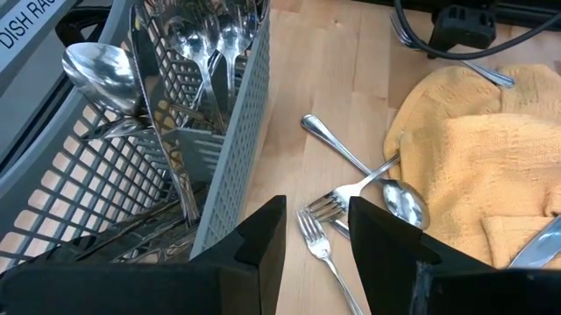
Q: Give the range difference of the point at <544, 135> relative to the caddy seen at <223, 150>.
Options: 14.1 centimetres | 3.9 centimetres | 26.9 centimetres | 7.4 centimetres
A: 7.4 centimetres
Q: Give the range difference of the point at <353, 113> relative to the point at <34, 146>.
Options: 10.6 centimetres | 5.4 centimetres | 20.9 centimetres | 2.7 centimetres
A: 20.9 centimetres
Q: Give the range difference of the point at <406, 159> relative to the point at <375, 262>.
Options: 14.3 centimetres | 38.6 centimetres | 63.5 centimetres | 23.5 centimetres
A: 23.5 centimetres
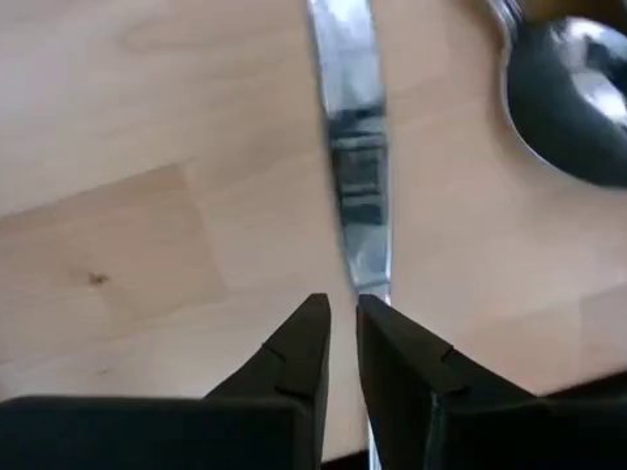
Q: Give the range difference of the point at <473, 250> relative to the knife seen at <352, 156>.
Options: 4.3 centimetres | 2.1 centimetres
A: 2.1 centimetres
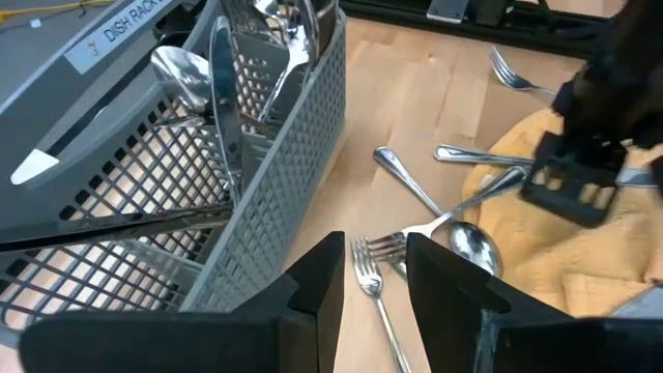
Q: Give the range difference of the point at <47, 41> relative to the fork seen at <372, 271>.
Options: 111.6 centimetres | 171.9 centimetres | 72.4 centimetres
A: 171.9 centimetres
